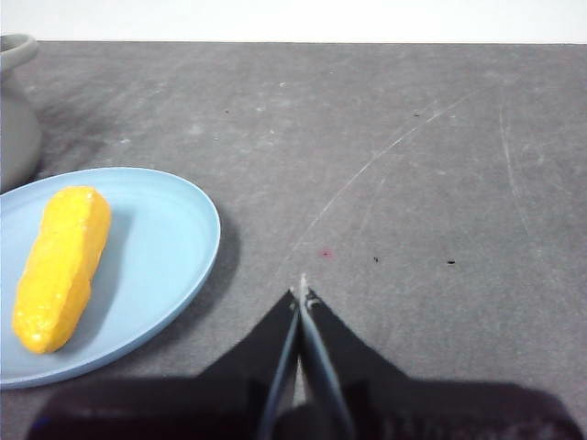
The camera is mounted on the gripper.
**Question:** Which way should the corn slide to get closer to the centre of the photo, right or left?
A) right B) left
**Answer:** A) right

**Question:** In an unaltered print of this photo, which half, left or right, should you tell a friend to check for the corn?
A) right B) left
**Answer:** B) left

